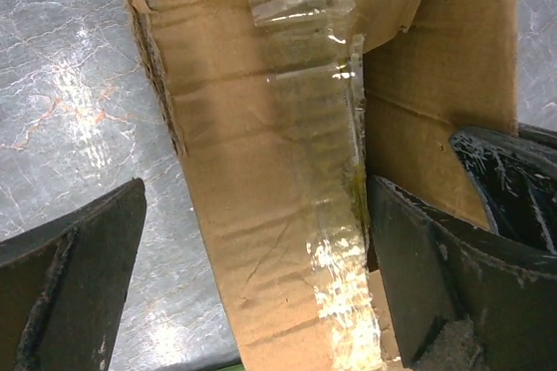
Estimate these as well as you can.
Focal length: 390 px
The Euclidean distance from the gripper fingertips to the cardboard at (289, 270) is 3.2 centimeters.
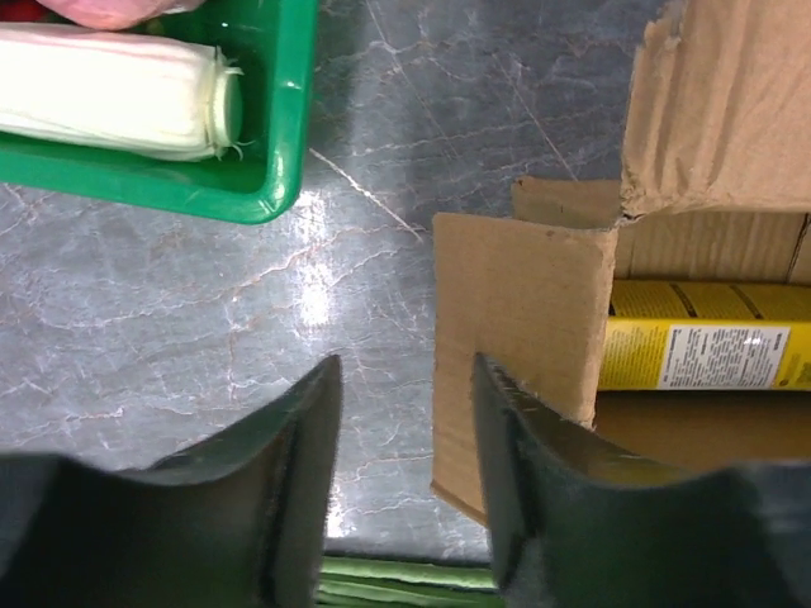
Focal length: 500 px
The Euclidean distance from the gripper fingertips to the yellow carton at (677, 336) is 14.4 centimeters.
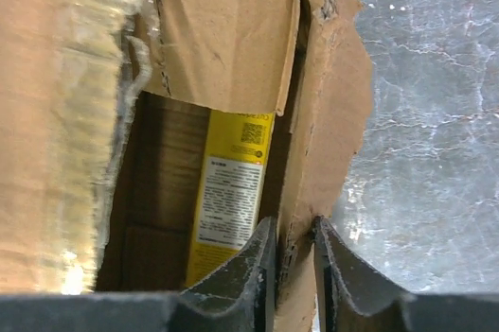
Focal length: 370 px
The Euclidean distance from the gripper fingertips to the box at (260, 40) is 7.2 centimeters.
